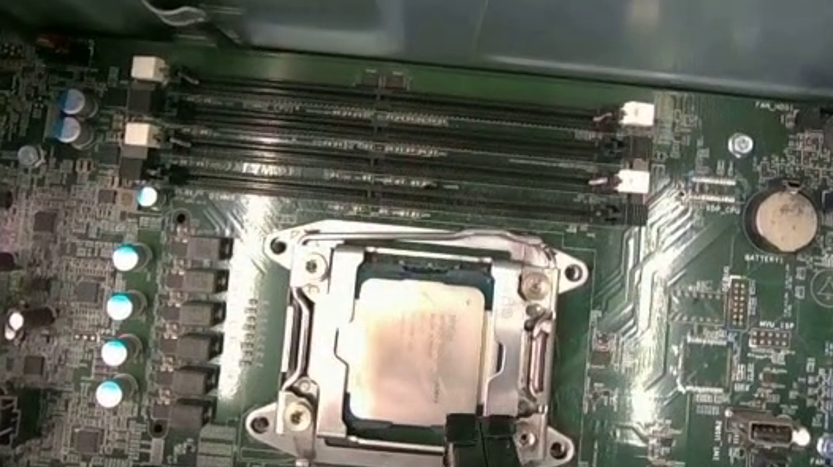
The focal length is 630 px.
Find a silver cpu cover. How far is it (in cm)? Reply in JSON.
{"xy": [417, 325], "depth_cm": 19.1}
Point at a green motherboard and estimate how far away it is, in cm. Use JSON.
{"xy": [705, 344], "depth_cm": 20.1}
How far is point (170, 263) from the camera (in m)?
0.198
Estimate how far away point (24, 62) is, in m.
0.201
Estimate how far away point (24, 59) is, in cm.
20.2
